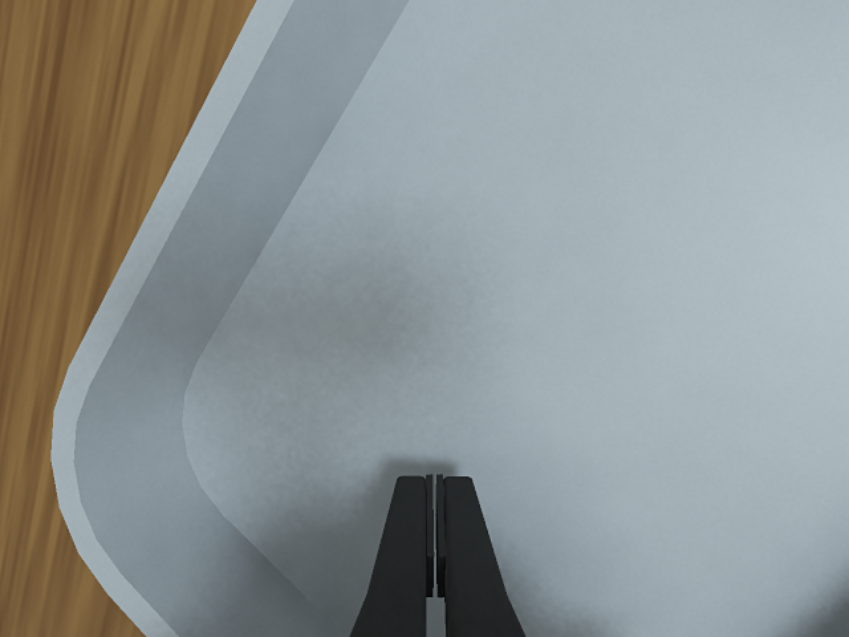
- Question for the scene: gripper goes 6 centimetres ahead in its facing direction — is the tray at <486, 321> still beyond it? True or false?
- False.
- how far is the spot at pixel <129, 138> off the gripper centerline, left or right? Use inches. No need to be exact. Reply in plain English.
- Measured sideways from the fingers, the position of the spot at pixel <129, 138> is 4 inches left.
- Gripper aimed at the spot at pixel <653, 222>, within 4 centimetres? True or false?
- False.
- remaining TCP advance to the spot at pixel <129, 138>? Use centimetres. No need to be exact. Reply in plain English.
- Looking down the gripper's axis, the fingertips are behind the spot at pixel <129, 138> by 8 centimetres.
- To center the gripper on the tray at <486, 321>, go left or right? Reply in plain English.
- From the hand's current position, the tray at <486, 321> is to the right.
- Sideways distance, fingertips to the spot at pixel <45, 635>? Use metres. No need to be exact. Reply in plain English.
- Relative to the jaws, the side-to-side position of the spot at pixel <45, 635> is 0.13 metres left.
